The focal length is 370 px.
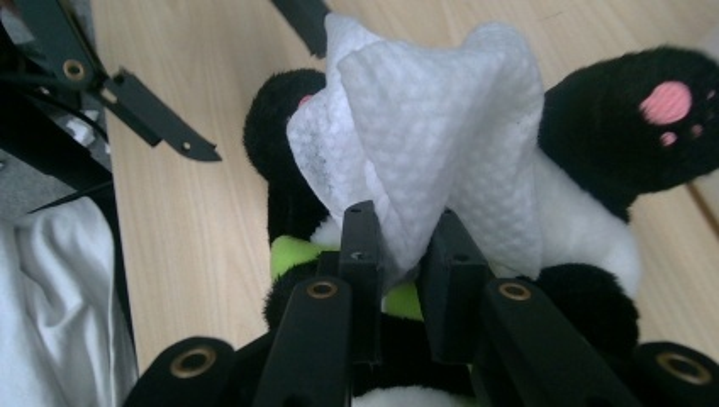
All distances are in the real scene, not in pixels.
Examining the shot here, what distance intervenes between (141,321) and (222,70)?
18.1cm

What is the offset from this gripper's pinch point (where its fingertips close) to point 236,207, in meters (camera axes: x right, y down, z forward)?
(-0.089, -0.004, 0.129)

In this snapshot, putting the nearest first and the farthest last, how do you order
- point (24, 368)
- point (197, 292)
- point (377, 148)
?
point (377, 148), point (197, 292), point (24, 368)

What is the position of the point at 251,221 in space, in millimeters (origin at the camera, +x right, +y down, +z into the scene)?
(-69, 12, 238)

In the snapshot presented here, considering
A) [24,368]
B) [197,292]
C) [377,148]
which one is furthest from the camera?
[24,368]

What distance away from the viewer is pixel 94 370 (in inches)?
10.89

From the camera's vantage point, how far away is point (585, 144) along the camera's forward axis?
11.1 cm

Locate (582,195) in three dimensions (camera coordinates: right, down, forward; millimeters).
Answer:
(71, -2, 117)

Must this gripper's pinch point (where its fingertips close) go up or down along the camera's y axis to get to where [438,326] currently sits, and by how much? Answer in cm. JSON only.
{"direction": "down", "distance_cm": 2.0}

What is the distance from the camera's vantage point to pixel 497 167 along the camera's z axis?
95mm

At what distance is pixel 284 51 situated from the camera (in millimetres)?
271

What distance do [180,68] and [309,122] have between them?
233 millimetres

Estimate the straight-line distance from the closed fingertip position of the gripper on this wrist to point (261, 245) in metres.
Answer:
0.140

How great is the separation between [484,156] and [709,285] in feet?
0.643

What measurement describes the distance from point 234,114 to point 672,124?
241 mm

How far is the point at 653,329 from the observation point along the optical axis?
195 millimetres

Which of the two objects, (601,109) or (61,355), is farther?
(61,355)

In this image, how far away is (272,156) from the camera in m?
0.117

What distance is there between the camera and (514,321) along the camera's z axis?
0.060m

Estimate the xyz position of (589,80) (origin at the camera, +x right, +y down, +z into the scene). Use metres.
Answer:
(0.068, -0.036, 0.108)

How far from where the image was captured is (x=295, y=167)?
10.9 cm

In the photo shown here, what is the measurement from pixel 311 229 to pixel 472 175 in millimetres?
51

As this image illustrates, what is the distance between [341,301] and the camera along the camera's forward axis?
6.6 centimetres

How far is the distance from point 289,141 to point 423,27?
20.4 cm

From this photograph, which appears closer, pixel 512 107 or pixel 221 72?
pixel 512 107

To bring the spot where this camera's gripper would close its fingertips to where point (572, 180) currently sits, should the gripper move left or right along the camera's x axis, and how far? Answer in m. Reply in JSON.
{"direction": "right", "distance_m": 0.053}

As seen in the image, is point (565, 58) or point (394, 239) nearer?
point (394, 239)
